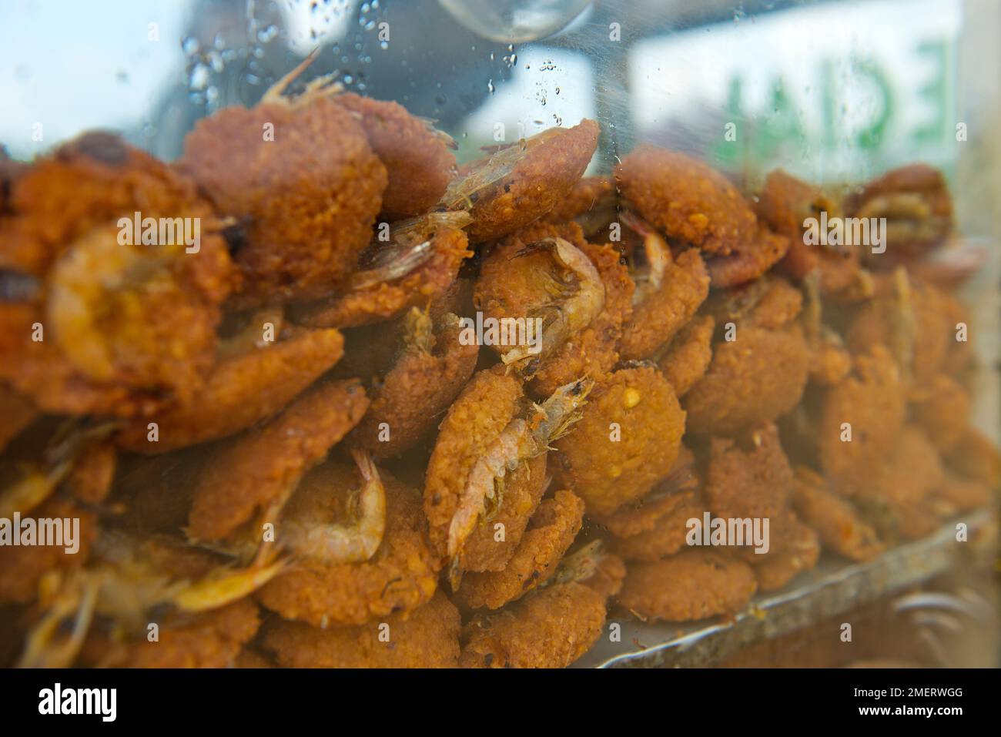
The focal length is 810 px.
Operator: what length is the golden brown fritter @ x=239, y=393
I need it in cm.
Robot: 6 cm
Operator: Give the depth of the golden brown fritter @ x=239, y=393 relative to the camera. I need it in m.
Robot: 0.20 m
